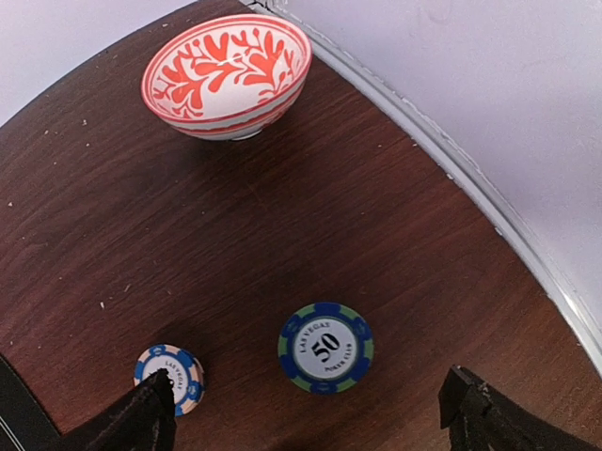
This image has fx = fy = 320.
**Question:** What's the depth of the surface at (559, 193) in this frame?
**Answer:** 0.193 meters

**Question:** Is it the surface at (463, 98) or the surface at (507, 340) that's closer to the camera?
**Answer:** the surface at (507, 340)

**Question:** how far between the surface at (520, 100) and the surface at (311, 136)
**Answer:** 0.161 meters

